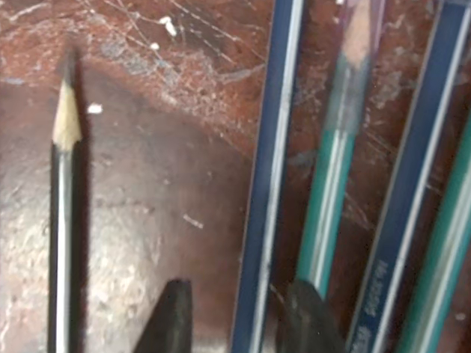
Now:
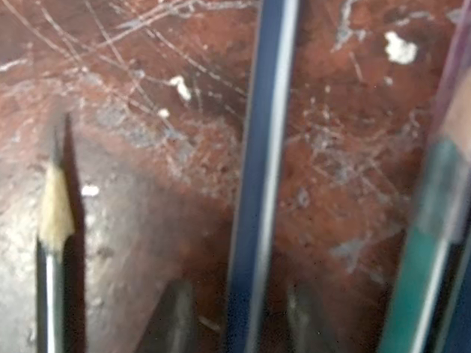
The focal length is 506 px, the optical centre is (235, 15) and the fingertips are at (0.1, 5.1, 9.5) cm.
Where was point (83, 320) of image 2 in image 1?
[87, 213]
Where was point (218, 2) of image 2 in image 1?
out of view
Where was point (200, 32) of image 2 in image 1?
out of view
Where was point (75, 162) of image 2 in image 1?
[83, 86]
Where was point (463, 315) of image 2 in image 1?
[395, 209]
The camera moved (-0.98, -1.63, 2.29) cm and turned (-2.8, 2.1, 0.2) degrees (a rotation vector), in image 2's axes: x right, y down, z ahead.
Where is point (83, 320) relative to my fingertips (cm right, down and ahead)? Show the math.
In image 1: (87, 213)
Lens distortion: small
Corrected for the turn = (87, 213) rotated by (2.8, -2.1, -0.2) degrees = (70, 188)
Disparity in y = 188 − 320 = -132 px
Pixels from centre = 188 − 15 = 173 px
Depth = (focal length × move down − pixels from centre × move ahead) ÷ disparity = (506 × (-1.63) − 173 × 2.29) ÷ (-132) = (-824.78 − 396.17) ÷ (-132) = -1220.95 ÷ (-132) = 9.2 cm
Right of the camera ≈ -2.8 cm
Down from the camera ≈ 5.2 cm
From the fingertips = (right, down, depth) − fingertips = (-2.8, 5.2, 9.2) − (0.1, 5.1, 9.5) = (-2.9, 0.1, -0.3) cm
Between the fingers? maybe
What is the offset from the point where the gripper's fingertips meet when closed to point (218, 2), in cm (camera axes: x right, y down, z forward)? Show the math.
In image 1: out of view, so can't triangulate
Depth by eye ≈ 9.6 cm
Right of the camera = (x − centre x) × depth ÷ focal length = (218 − 235) × 9.6 ÷ 506 = -0.3 cm
Down from the camera = (y − centre y) × depth ÷ focal length = (2 − 15) × 9.6 ÷ 506 = -0.2 cm
From the fingertips = (right, down, depth) − fingertips = (-0.3, -0.2, 9.6) − (0.1, 5.1, 9.5) = (-0.4, -5.3, 0.1) cm
Between the fingers? no
